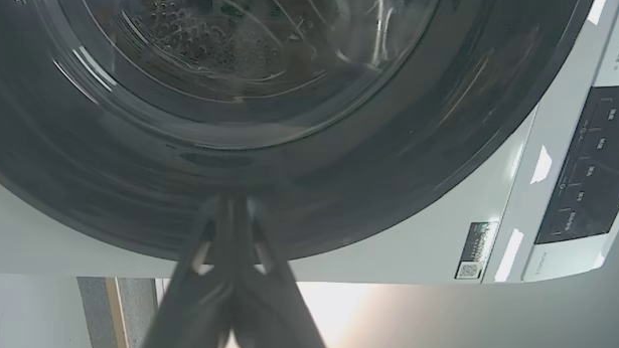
Query: How far away does the spot at pixel (58, 154) sit from the point where this was shot?
(A) 20.1 centimetres
(B) 38.0 centimetres
Result: (B) 38.0 centimetres
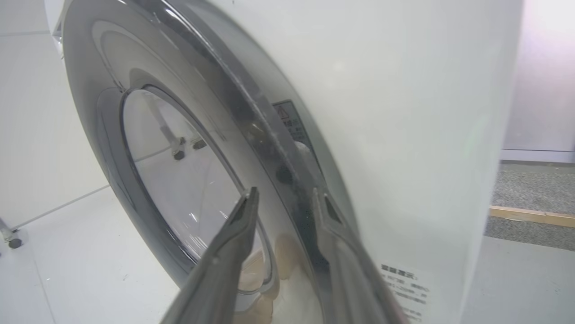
Query: How far away does the spot at pixel (139, 294) sit from the point where this was shot?
(A) 43.6 centimetres
(B) 14.5 centimetres
(C) 25.1 centimetres
(D) 75.8 centimetres
Result: (D) 75.8 centimetres
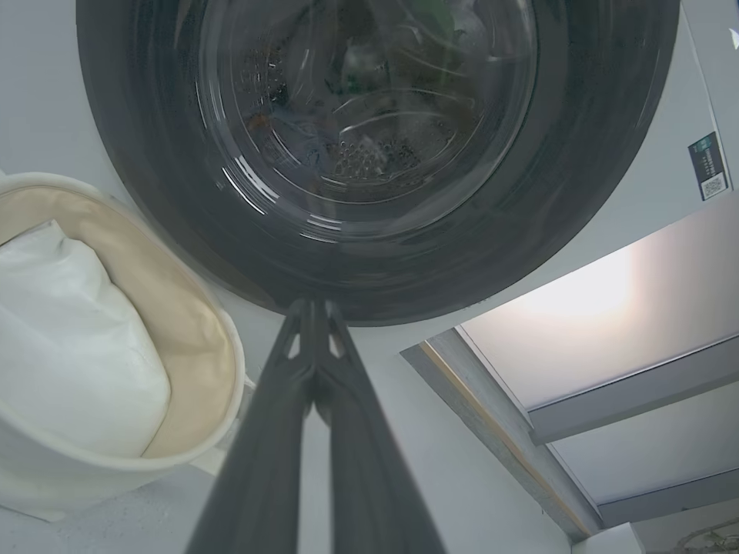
Query: How far away does the door near (141, 168) sit from the point where this was shot?
(A) 35.9 centimetres
(B) 24.9 centimetres
Result: (A) 35.9 centimetres
